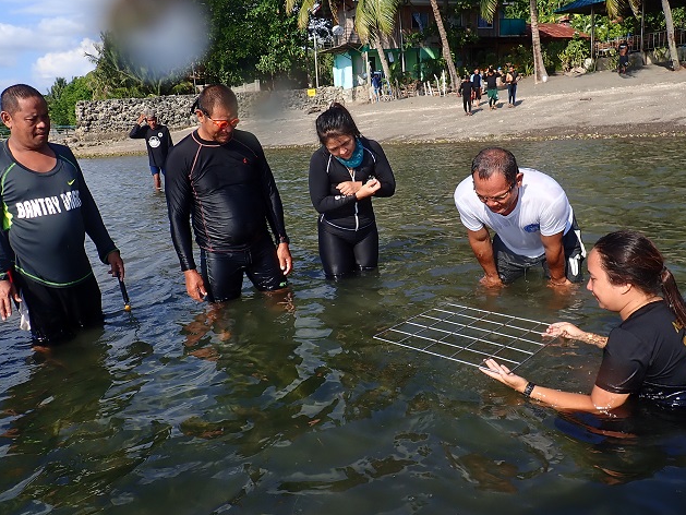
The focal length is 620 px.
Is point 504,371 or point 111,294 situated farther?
point 111,294

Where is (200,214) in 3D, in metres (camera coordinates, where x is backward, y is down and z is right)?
(-5.67, -0.39, -1.29)

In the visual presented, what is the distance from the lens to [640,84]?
25.6m

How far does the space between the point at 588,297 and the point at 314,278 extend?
3086 millimetres

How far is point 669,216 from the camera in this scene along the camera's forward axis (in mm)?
8465

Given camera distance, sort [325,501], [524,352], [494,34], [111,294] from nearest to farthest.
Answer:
[325,501], [524,352], [111,294], [494,34]

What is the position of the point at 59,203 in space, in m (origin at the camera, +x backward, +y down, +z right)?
(-5.16, -0.44, -2.32)

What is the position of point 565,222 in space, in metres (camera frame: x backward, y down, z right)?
(-5.44, -0.31, 1.95)

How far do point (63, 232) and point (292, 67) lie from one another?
150ft

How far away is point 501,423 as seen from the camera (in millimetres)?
3795

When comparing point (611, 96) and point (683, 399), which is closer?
point (683, 399)

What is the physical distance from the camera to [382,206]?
473 inches

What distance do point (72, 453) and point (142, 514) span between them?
97 cm

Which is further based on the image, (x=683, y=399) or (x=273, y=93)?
(x=273, y=93)

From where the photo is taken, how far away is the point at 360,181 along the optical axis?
20.3 feet

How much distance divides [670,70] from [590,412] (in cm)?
2826

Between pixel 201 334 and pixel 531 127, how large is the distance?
19.0m

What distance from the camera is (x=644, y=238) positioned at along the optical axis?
334 cm

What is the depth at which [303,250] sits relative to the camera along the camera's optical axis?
9.09 metres

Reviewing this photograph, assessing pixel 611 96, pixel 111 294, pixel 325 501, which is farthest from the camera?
pixel 611 96

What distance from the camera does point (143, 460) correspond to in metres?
3.81

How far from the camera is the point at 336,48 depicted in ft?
140

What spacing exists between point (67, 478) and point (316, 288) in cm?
363
